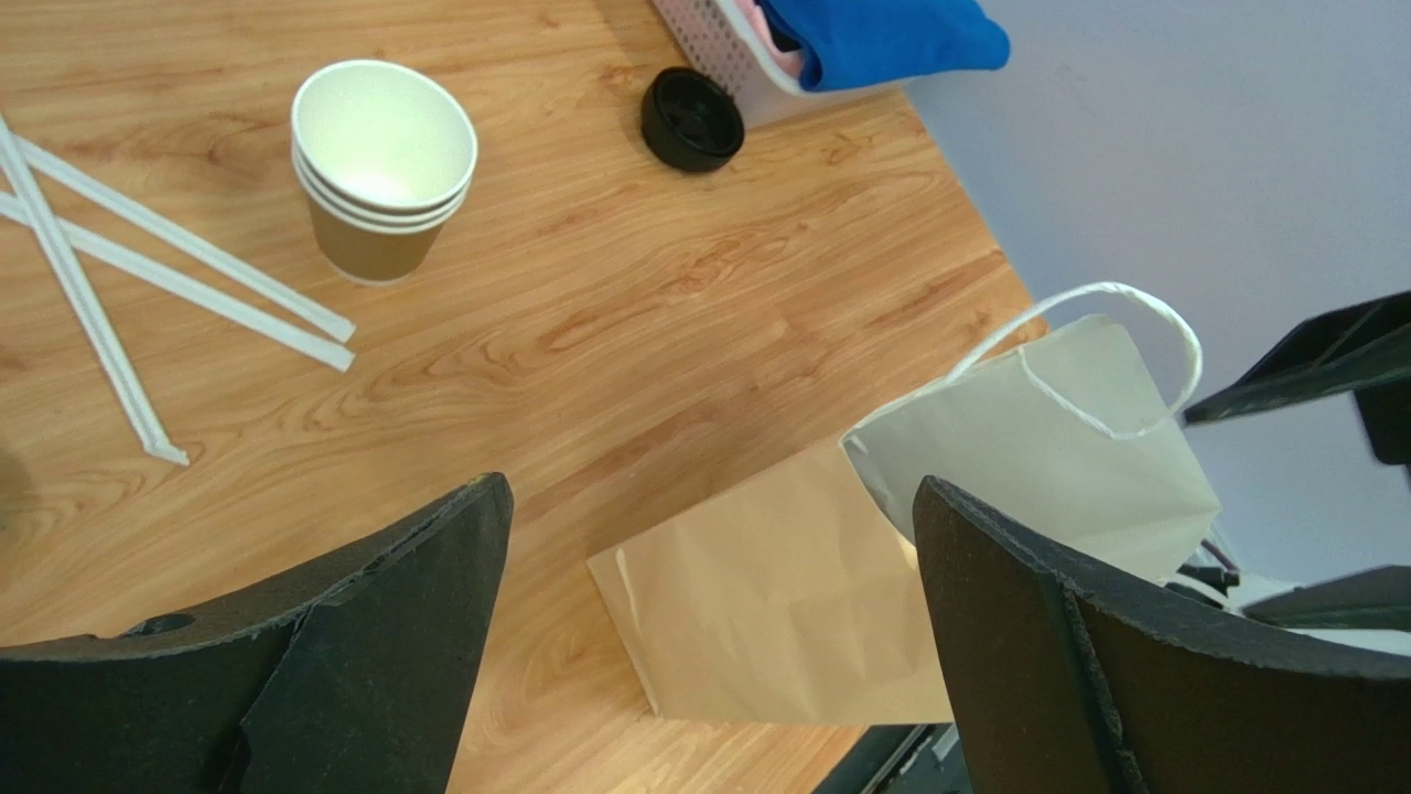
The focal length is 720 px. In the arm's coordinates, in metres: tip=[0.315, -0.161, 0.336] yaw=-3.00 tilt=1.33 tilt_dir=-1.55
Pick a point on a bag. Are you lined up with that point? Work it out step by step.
Bag: at (778, 596)
Spot straight below the gripper: (459, 641)
Offset right in the picture ≈ 0.102 m
Offset up in the picture ≈ 0.009 m
Picture right, in the arm's axes = (cos(yaw), sin(yaw)) = (cos(-3.00), sin(-3.00)) = (-0.990, -0.141)
Picture up, in the arm's axes = (-sin(yaw), cos(yaw)) = (0.141, -0.990)
Move = offset right * picture right + offset up * picture up = 0.102 * (-0.990, -0.141) + 0.009 * (0.141, -0.990) = (-0.100, -0.023) m
Target = tip + move = (0.315, -0.161) + (-0.100, -0.023) = (0.215, -0.184) m
Distance to move = sqrt((-0.100)^2 + (-0.023)^2) = 0.103 m
Lined up (within 0.02 m)? 0.103 >= 0.02, so no
